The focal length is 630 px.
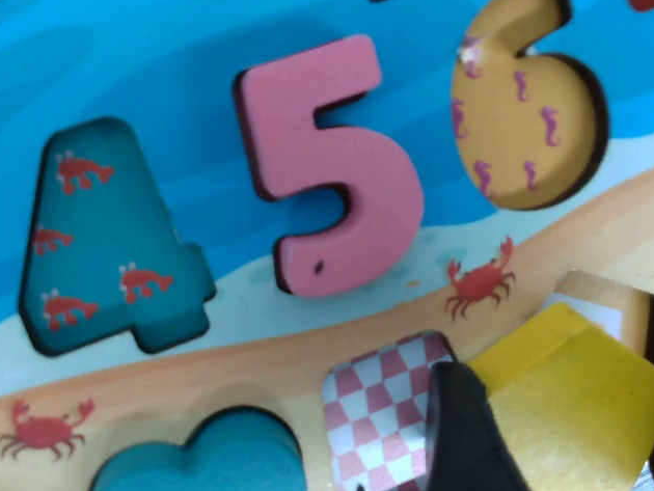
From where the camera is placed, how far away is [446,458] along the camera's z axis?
0.082 meters

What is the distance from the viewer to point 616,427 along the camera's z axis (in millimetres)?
122

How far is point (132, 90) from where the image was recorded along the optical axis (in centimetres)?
10.3

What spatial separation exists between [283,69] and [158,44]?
2.1 cm

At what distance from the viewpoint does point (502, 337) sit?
125 mm

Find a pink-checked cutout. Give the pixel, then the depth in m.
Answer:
(383, 407), 0.127 m

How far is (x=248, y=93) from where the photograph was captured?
101 millimetres

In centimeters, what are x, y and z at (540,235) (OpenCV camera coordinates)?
(4.2, -0.2, 12.4)

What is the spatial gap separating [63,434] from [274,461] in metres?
0.037

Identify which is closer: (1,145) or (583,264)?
(1,145)

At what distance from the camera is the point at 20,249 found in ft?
0.344

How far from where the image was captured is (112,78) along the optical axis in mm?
102

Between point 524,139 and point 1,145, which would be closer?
point 1,145

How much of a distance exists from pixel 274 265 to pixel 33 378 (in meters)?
0.045

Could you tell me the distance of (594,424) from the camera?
4.77 inches

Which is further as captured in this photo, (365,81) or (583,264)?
(583,264)

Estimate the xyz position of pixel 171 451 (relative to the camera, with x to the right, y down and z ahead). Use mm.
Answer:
(-27, 36, 112)
